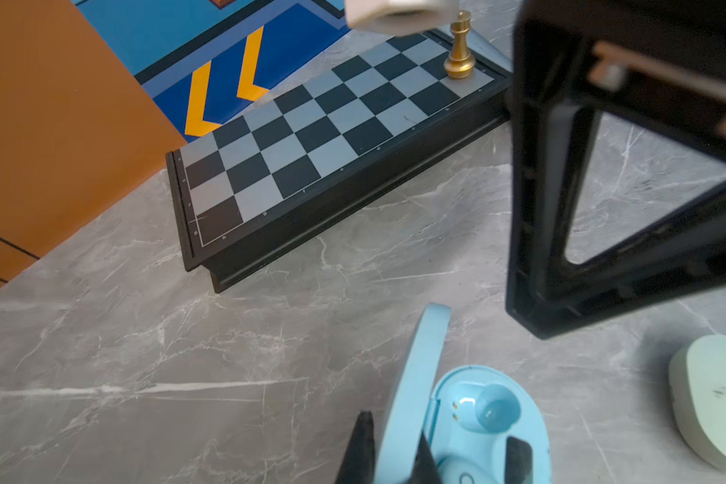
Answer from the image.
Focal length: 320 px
If the robot picked up the chessboard seen at <275, 176>, it would carry it to the light blue charging case seen at <478, 418> by moving it to the right in the frame.
toward the chessboard seen at <275, 176>, the camera-relative depth direction for the light blue charging case seen at <478, 418>: farther
Sliding the light blue charging case seen at <478, 418> over to the chessboard seen at <275, 176> would move it in the image in this vertical direction: up.
